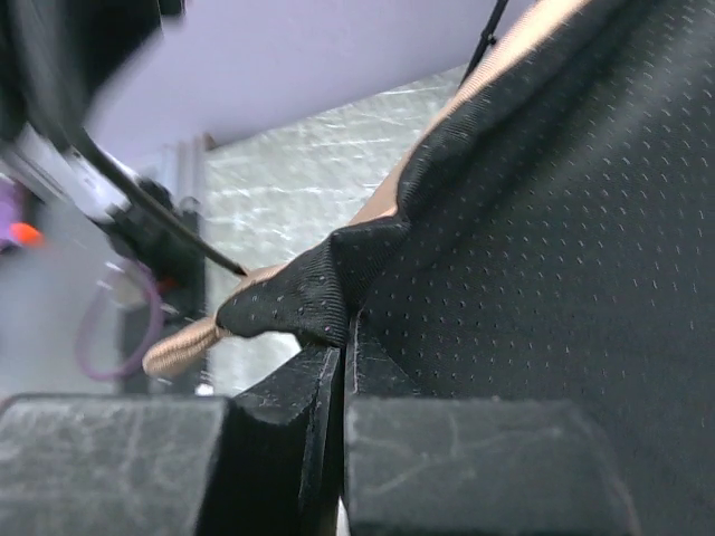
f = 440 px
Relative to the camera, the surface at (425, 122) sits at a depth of 70.7 cm.
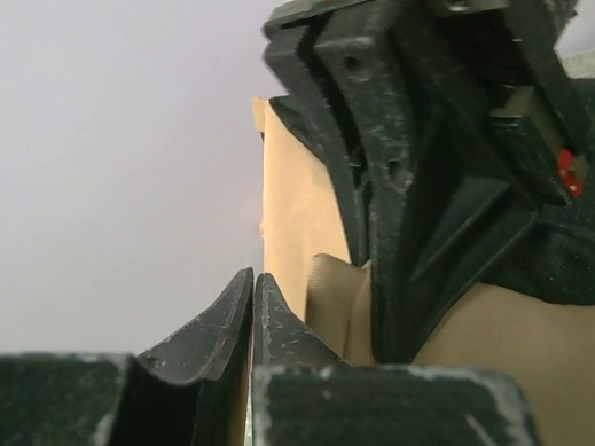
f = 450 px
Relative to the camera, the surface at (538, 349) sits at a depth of 17.3 cm.
